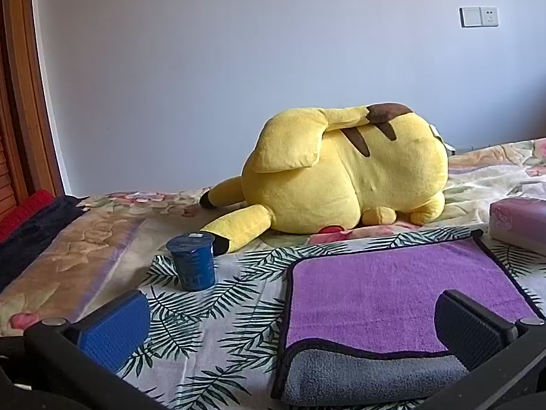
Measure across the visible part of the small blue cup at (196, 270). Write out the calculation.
True span ≈ 7.9 cm
Opposite edges: (191, 234), (199, 291)
Span in pixels = sqrt((199 - 191)^2 + (291 - 234)^2) = 58 px
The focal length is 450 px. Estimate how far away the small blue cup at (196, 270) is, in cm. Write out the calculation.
Depth = focal length * true span / span in pixels = 450 * 7.9 / 58 = 61.3 cm
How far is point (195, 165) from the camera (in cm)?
185.3
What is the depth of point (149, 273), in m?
0.63
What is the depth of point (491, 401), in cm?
6.4
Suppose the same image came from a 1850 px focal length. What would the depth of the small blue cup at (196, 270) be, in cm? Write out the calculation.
Depth = focal length * true span / span in pixels = 1850 * 7.9 / 58 = 252.0 cm
